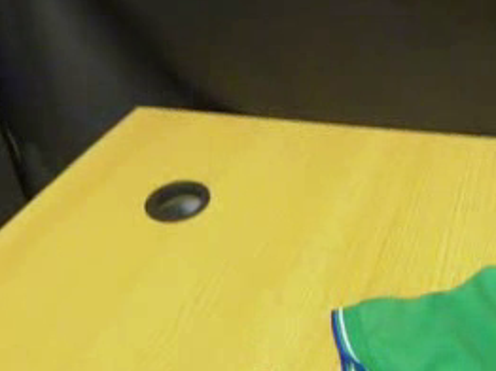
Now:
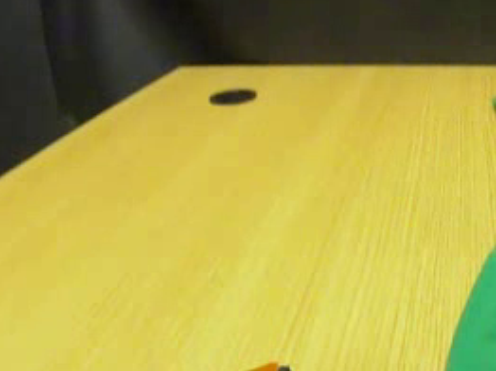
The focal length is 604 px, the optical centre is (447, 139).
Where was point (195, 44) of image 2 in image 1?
[152, 86]
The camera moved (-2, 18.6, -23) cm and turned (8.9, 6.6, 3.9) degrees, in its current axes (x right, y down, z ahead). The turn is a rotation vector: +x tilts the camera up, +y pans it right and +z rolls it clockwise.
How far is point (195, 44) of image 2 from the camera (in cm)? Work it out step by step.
Same point in image 1: (152, 86)
Lens distortion: too large to triangulate
Depth: about 73.6 cm
